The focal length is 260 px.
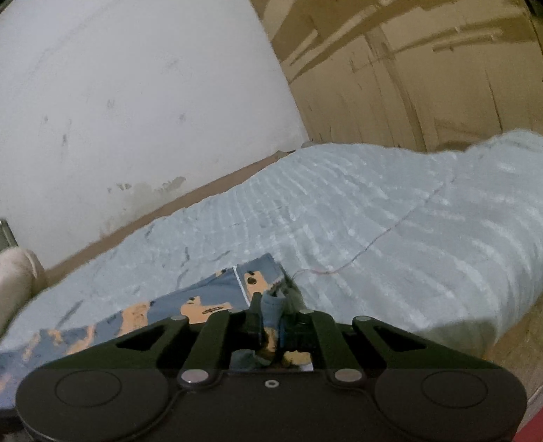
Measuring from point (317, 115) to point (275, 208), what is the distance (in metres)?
0.92

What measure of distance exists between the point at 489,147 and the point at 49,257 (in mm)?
2267

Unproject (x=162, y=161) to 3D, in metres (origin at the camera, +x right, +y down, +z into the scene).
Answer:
(-0.626, -0.349, 1.395)

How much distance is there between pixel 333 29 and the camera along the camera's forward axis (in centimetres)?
63.4

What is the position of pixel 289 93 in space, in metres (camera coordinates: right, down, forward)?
(0.101, -0.734, 1.376)

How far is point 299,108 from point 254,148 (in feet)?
1.13

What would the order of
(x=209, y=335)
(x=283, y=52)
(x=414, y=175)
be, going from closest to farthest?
(x=209, y=335) → (x=414, y=175) → (x=283, y=52)

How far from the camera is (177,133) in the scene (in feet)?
4.46

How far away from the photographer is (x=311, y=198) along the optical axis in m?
0.35

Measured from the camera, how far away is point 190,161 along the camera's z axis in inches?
55.95

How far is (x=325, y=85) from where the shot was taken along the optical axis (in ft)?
3.00

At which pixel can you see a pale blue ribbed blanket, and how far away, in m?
[391,220], 0.204 m

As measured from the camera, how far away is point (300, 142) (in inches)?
57.96

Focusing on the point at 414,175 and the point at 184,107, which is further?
the point at 184,107

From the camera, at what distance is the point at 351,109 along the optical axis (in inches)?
31.85

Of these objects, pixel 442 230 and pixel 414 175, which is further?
pixel 414 175

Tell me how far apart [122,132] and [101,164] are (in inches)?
9.33

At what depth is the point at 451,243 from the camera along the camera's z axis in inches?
5.32
